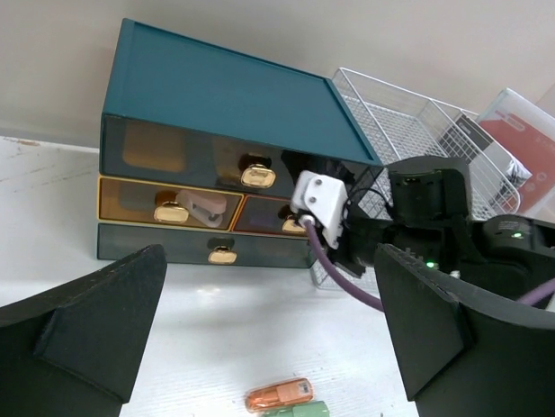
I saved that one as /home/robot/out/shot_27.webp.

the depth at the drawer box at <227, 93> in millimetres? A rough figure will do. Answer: The camera is separated from the drawer box at <227, 93> by 434 mm.
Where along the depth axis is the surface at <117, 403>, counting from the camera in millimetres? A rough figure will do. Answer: Seen from the camera, the surface at <117, 403> lies at a depth of 108 mm.
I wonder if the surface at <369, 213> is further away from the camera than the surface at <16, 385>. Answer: Yes
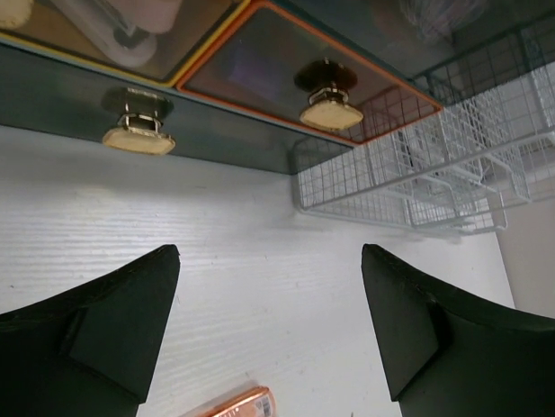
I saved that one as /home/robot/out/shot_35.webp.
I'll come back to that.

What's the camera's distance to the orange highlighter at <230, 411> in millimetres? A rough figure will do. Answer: Relative to the camera, the orange highlighter at <230, 411> sits at a depth of 233 mm.
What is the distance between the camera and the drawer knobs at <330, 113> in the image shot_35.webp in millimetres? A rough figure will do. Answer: The drawer knobs at <330, 113> in the image shot_35.webp has a depth from the camera of 204 mm.
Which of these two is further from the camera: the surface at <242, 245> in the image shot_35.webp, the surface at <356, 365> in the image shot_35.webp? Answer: Of the surface at <242, 245> in the image shot_35.webp and the surface at <356, 365> in the image shot_35.webp, the one farther from the camera is the surface at <356, 365> in the image shot_35.webp.
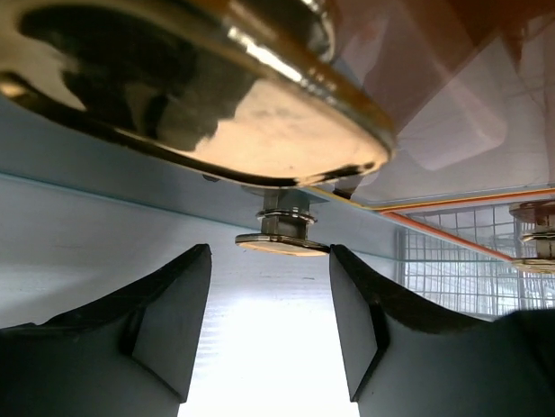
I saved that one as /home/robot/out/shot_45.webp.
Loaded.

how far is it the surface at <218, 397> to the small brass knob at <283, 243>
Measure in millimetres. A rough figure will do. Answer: A straight line from the surface at <218, 397> to the small brass knob at <283, 243> would be 88 mm long.
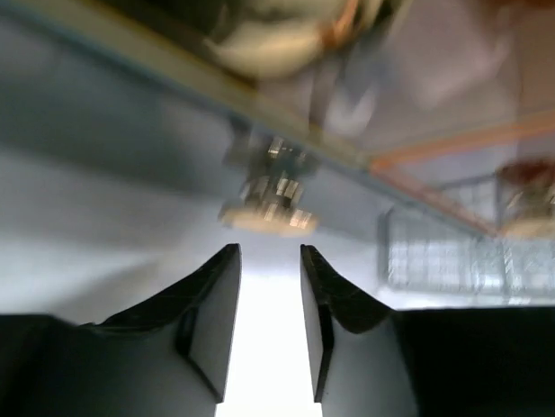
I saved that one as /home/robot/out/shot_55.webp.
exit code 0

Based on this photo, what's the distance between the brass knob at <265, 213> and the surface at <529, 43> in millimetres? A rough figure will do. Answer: The Euclidean distance from the brass knob at <265, 213> to the surface at <529, 43> measures 91 mm.
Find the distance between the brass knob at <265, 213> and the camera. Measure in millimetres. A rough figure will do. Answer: The scene depth at the brass knob at <265, 213> is 131 mm.
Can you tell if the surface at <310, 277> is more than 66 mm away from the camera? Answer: Yes
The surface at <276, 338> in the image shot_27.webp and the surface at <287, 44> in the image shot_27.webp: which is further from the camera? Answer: Between the surface at <276, 338> in the image shot_27.webp and the surface at <287, 44> in the image shot_27.webp, the one lying at greater depth is the surface at <287, 44> in the image shot_27.webp.
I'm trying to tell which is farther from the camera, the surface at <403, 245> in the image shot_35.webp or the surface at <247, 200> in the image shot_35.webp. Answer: In terms of distance to the camera, between the surface at <403, 245> in the image shot_35.webp and the surface at <247, 200> in the image shot_35.webp the larger belongs to the surface at <403, 245> in the image shot_35.webp.
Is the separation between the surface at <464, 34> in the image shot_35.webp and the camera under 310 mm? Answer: Yes
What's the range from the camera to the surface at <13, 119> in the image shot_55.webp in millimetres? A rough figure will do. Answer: The camera is separated from the surface at <13, 119> in the image shot_55.webp by 118 mm.
